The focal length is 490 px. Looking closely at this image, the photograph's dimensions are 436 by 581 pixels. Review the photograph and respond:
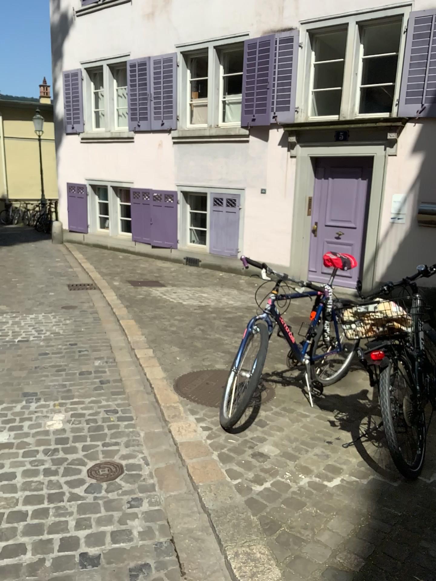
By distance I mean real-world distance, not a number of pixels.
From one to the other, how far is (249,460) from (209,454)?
0.72 feet

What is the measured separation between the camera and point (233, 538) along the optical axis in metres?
1.95

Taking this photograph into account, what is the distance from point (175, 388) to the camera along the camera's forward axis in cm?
344

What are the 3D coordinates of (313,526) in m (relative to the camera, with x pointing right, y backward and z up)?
(0.39, -2.02, -0.99)

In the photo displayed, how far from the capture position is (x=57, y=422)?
2.93 metres

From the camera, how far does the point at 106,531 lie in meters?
2.00

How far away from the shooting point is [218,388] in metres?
3.46

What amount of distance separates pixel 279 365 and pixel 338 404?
677mm

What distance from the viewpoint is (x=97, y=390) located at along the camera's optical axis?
3.45 metres

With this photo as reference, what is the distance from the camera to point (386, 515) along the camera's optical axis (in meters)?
2.15

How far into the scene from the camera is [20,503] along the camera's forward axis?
2.16 metres

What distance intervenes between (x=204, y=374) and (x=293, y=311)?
0.96 m

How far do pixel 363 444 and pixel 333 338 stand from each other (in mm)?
763

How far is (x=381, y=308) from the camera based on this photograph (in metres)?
2.55

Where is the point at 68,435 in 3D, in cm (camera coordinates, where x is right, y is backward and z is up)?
(-86, -277, -84)

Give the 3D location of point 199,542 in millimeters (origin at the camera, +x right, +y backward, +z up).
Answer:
(-77, -1967, -1027)

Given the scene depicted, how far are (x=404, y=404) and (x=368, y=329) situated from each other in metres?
0.42

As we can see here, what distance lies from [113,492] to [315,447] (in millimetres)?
1124
